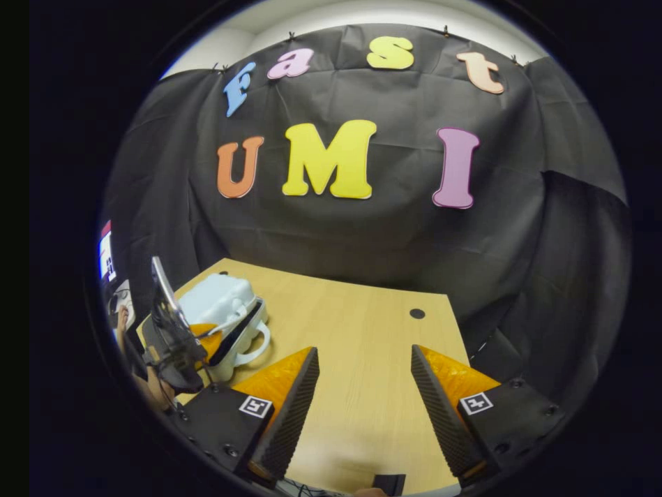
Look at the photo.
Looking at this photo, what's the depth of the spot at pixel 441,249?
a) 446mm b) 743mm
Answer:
b
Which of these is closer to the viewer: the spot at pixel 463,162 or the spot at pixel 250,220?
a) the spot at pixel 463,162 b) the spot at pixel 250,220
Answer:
a
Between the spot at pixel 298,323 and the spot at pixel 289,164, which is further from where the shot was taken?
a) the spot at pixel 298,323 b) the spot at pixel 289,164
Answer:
b
